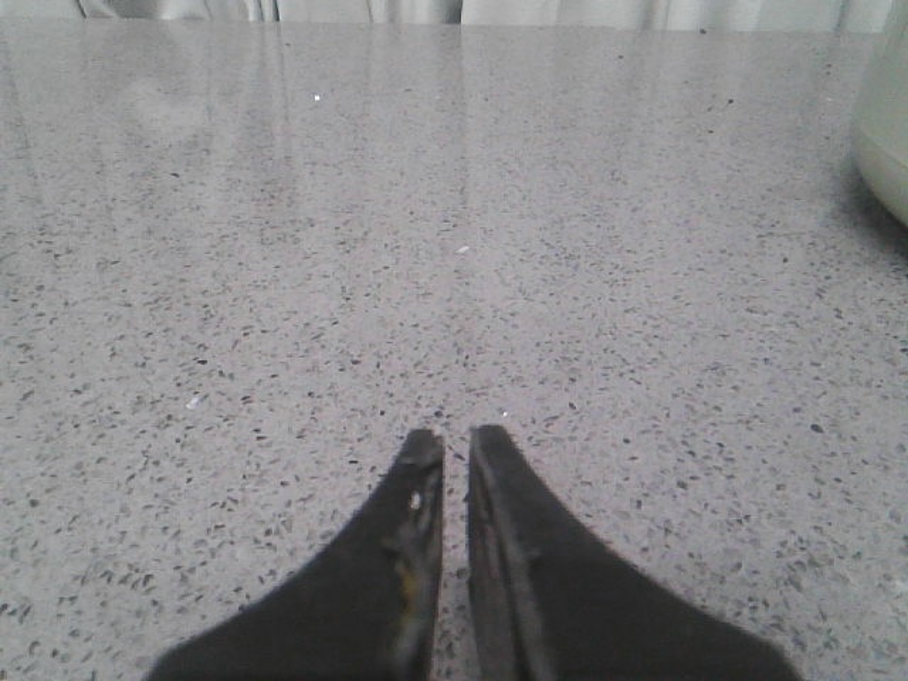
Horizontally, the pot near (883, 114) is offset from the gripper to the right.
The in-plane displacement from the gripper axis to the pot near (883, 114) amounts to 0.162 metres to the right and 0.049 metres up.
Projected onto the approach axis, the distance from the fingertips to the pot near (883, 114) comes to 0.173 metres.
